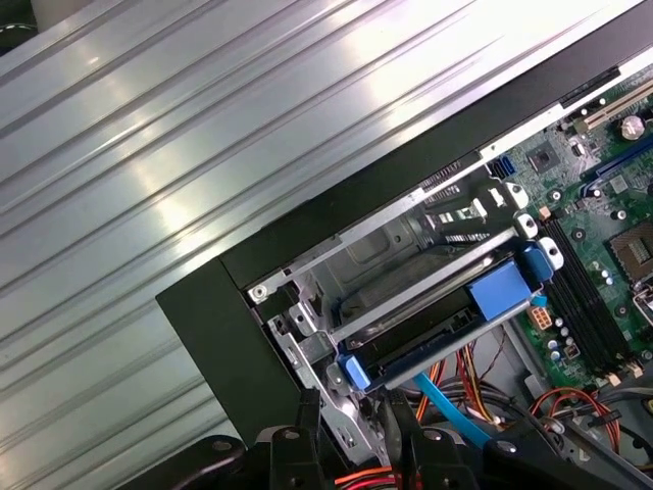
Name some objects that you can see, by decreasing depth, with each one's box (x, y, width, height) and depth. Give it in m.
1. green motherboard: [506, 68, 147, 321], 0.336 m
2. black RAM slot: [544, 222, 88, 152], 0.334 m

